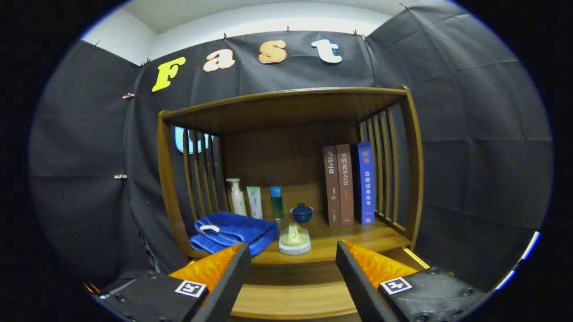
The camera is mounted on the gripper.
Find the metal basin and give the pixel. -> The camera can't see the metal basin from here.
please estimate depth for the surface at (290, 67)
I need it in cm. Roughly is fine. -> about 117 centimetres
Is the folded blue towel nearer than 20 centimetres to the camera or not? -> no
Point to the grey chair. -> There isn't a grey chair in this view.
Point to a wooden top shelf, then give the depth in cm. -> (289, 104), 39 centimetres
